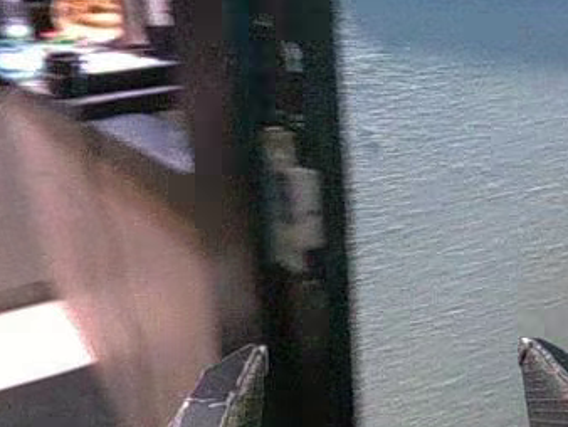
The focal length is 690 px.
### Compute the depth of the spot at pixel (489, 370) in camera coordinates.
Roughly 0.393 meters.

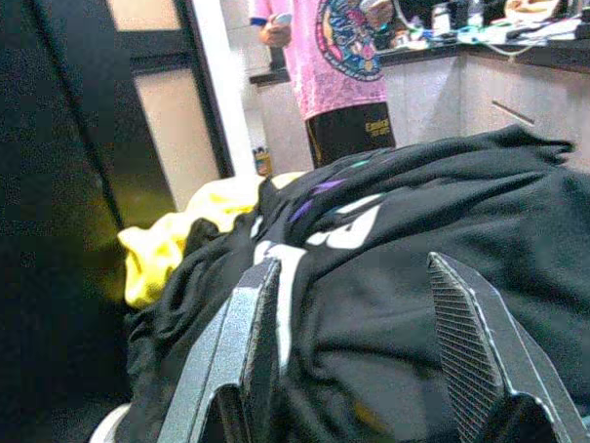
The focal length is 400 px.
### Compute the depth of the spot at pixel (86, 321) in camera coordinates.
Roughly 0.299 meters.

